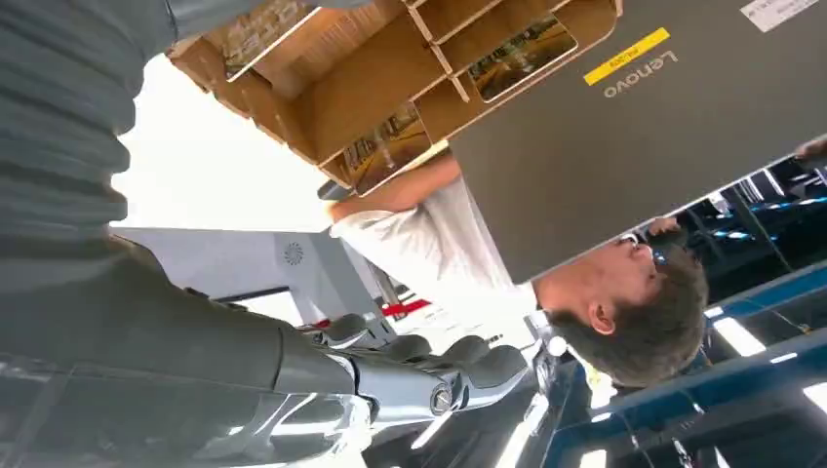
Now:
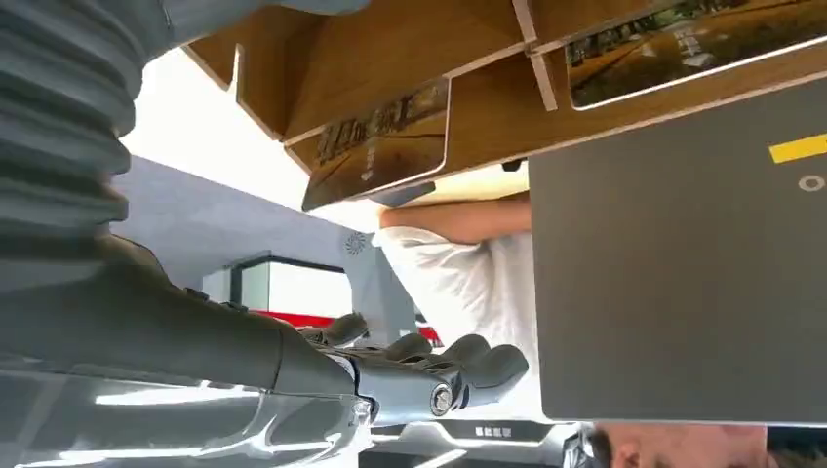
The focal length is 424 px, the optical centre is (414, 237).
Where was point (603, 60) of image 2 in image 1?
[488, 75]
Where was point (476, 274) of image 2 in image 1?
[423, 230]
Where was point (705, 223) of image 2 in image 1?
[565, 134]
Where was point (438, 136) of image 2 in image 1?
[422, 133]
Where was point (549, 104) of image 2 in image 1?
[465, 99]
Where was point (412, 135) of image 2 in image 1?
[406, 136]
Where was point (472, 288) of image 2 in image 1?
[425, 242]
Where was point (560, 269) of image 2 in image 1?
[491, 194]
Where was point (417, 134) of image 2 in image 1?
[409, 135]
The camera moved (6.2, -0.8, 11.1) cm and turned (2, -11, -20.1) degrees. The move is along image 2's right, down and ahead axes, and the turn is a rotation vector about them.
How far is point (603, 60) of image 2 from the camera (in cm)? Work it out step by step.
In image 1: (488, 75)
Lens distortion: small
With the camera's turn undone = (488, 75) rotated by (-2, 11, 20.1) degrees = (626, 133)
Shift in y = 133 - 60 = 73 px
Pixels from centre = 133 - 237 = -104 px
Depth = (focal length * move down - pixels from centre * move ahead) / shift = (424 * (-0.8) - (-104) * 11.1) / 73 = (-339.2 - (-1154.4)) / 73 = 815.2 / 73 = 11.2 cm
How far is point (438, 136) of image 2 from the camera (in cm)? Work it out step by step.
In image 1: (422, 133)
Lens distortion: small
With the camera's turn undone = (422, 133) rotated by (-2, 11, 20.1) degrees = (537, 169)
Shift in x = 537 - 438 = 99 px
Pixels from centre = 537 - 414 = 123 px
Depth = (focal length * move right - pixels from centre * move ahead) / shift = (424 * 6.2 - 123 * 11.1) / 99 = (2628.8 - 1365.3) / 99 = 1263.5 / 99 = 12.8 cm
